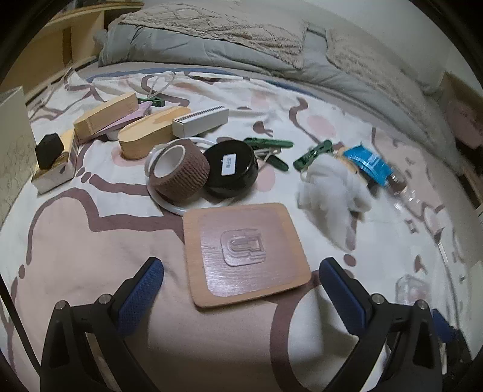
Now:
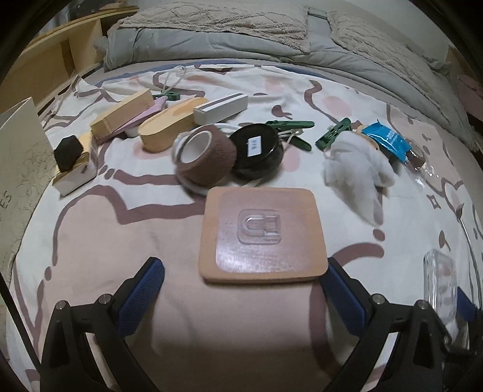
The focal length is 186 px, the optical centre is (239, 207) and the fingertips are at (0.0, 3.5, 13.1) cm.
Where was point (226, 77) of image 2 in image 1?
[213, 88]
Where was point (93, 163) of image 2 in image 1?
[72, 164]
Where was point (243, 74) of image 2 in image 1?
[230, 86]
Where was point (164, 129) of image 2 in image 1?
[143, 137]
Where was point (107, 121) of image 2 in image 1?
[90, 121]
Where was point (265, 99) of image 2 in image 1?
[248, 113]
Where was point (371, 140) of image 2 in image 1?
[351, 164]
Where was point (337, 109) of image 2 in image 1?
[321, 129]
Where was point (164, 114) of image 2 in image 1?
[145, 121]
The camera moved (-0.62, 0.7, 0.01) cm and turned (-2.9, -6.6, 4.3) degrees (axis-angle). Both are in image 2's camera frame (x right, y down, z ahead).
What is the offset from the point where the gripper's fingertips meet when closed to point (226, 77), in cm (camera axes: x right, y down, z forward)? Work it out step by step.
Match in image 1: (213, 88)
Lens distortion: too large to triangulate
Estimated depth ≈ 23.3 cm
Right of the camera ≈ -2.0 cm
Down from the camera ≈ -19.7 cm
Offset = (right, down, depth) - fingertips = (-2.0, -19.7, 23.3) - (0.0, 3.5, 13.1) = (-2.0, -23.2, 10.2) cm
If I closed now, would that point be between the fingertips? no
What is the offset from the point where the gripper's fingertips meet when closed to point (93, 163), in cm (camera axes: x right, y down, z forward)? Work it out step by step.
Match in image 1: (72, 164)
Lens distortion: too large to triangulate
Estimated depth ≈ 14.3 cm
Right of the camera ≈ -15.0 cm
Down from the camera ≈ -4.5 cm
Offset = (right, down, depth) - fingertips = (-15.0, -4.5, 14.3) - (0.0, 3.5, 13.1) = (-15.0, -8.0, 1.2) cm
If I closed now, would that point be between the fingertips? no
